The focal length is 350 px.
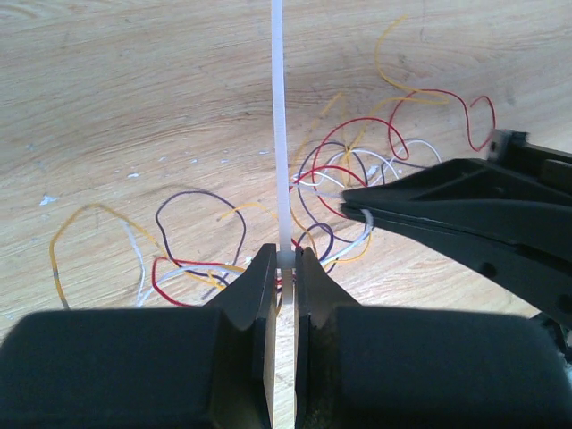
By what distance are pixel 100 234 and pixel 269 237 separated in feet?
0.474

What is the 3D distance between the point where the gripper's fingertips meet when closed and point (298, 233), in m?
0.193

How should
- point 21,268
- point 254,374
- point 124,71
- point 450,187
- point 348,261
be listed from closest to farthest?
point 254,374
point 450,187
point 21,268
point 124,71
point 348,261

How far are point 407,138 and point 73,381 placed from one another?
39.7 centimetres

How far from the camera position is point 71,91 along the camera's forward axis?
0.920 ft

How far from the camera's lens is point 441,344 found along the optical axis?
0.032 m

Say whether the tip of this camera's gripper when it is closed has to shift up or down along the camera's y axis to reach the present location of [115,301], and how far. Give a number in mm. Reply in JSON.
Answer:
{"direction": "down", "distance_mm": 54}

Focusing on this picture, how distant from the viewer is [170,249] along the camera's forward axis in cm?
30.4

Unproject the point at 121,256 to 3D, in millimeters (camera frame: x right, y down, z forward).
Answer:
(-138, 34, 291)

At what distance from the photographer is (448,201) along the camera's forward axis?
0.172 m

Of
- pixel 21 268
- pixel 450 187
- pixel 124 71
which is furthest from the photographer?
pixel 124 71

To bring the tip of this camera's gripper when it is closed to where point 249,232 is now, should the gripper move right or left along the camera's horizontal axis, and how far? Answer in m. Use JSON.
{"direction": "left", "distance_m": 0.028}

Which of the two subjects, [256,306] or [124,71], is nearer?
[256,306]

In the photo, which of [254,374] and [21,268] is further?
[21,268]

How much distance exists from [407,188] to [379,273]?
0.192 meters

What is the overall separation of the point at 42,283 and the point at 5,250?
0.036 m

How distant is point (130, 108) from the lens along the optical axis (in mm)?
295

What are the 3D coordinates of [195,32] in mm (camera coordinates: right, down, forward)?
(-82, -165, 312)

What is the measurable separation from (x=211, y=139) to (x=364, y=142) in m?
0.158

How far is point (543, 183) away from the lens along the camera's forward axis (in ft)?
0.527

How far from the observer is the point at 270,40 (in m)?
0.334

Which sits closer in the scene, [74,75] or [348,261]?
[74,75]

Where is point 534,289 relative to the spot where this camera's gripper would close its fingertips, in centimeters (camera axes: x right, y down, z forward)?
(11.5, 1.4, 0.2)

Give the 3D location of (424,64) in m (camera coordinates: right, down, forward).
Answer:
(0.156, -0.170, 0.392)

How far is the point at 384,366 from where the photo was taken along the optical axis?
32 mm

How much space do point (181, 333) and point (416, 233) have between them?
16.8 cm

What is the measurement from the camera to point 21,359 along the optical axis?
0.032 metres
